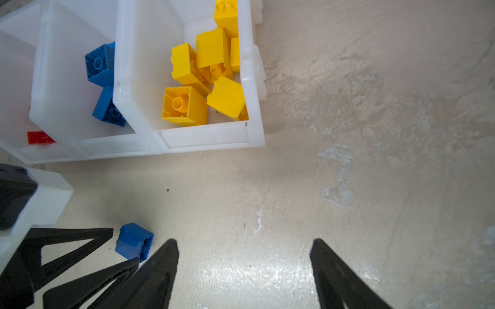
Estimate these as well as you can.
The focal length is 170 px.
> Moving your eyes upward from the bottom of the picture, which do you hit first: the square yellow brick at (184, 103) or the blue brick at (134, 239)?
The blue brick
> Which edge of the square yellow brick at (184, 103), left or right as the camera sees it, should a person grab to hold it at the end nearest the gripper?
Right
> Which way, right or left, should the robot turn its wrist to bring the blue brick at (134, 239) to the middle of the picture?
Left
